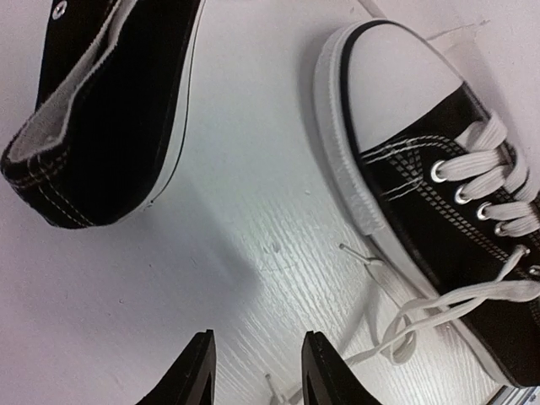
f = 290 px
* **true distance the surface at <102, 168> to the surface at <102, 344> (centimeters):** 10
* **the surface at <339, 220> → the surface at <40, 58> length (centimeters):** 18
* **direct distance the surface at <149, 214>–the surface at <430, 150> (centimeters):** 13
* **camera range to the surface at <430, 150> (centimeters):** 11
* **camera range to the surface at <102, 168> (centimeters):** 8
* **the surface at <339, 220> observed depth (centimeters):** 14
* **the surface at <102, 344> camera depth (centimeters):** 12
